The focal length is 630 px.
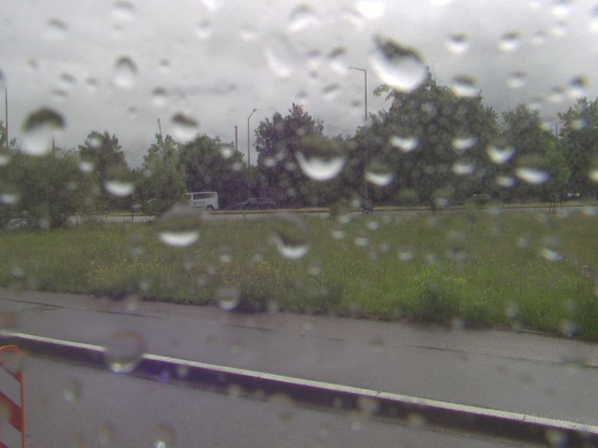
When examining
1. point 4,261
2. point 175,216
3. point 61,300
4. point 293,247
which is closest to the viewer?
point 61,300

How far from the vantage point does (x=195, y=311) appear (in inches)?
304

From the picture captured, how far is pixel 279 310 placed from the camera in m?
7.73

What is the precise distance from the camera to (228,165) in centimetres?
7186

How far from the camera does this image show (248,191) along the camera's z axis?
71.7 meters

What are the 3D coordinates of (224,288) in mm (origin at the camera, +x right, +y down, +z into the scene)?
(-1048, 863, 8686)

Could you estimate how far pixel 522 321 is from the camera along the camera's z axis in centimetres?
685

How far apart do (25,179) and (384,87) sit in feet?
95.8

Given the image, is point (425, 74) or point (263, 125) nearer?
point (425, 74)

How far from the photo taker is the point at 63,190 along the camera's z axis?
24.0m

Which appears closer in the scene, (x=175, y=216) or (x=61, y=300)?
(x=61, y=300)

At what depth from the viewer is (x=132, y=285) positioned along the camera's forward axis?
8.74 meters

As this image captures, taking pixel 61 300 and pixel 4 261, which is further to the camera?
pixel 4 261

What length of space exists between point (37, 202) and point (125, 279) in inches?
603

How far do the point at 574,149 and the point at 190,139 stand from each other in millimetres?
49496

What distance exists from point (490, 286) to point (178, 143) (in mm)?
59144

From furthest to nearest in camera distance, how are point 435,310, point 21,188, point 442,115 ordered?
point 442,115
point 21,188
point 435,310

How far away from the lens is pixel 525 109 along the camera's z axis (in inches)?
3078

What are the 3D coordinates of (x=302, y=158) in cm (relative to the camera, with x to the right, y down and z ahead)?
(21, -670, 6697)

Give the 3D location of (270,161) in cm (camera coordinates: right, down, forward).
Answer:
(-314, -662, 6836)

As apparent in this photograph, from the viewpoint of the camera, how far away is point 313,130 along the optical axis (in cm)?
6771

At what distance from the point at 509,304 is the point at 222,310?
333 centimetres

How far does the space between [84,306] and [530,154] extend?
76.3 m
